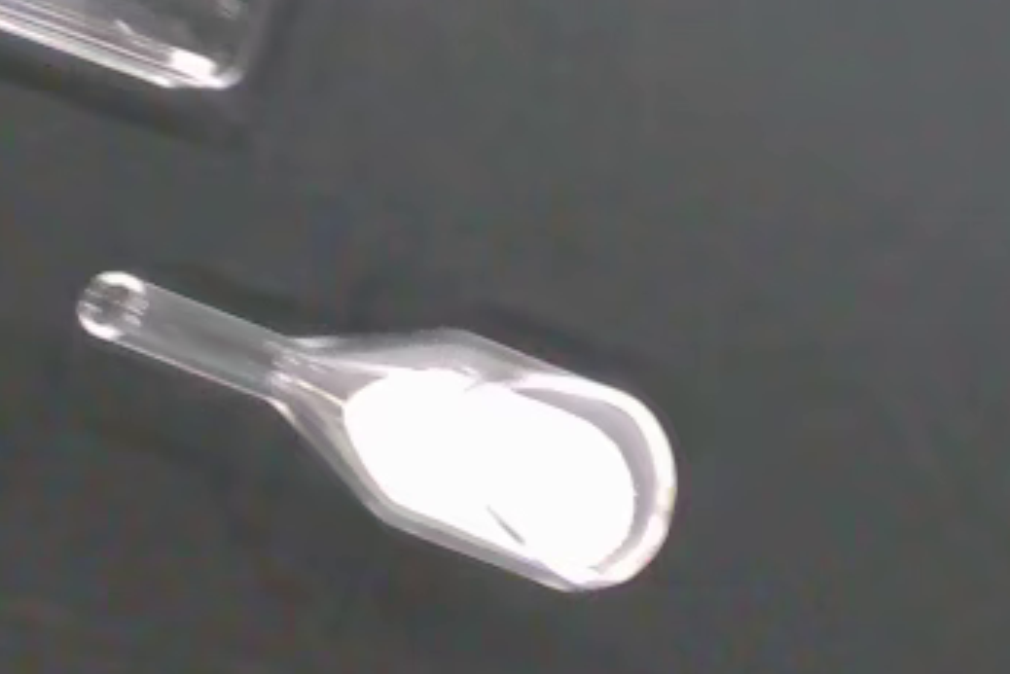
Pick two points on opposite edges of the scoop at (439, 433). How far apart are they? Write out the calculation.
Real size ≈ 10.9 cm
Edges: (83, 298), (670, 521)
Size in the image = √((670 - 83)² + (521 - 298)²) = 628 px
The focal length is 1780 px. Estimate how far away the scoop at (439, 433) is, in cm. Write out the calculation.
Depth = focal length × real size / size in the image = 1780 × 10.9 / 628 = 30.9 cm
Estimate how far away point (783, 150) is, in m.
0.350
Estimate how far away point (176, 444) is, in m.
0.307
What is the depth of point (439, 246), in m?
0.328
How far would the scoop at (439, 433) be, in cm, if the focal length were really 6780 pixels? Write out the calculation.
Depth = focal length × real size / size in the image = 6780 × 10.9 / 628 = 117.7 cm
